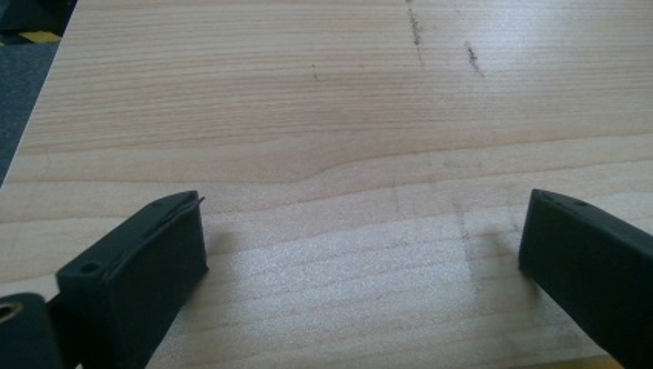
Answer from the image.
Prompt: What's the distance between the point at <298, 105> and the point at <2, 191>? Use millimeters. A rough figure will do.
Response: 101 mm

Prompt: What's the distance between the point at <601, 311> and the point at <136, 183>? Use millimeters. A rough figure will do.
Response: 128 mm

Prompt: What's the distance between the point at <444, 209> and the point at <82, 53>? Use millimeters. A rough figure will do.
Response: 154 mm

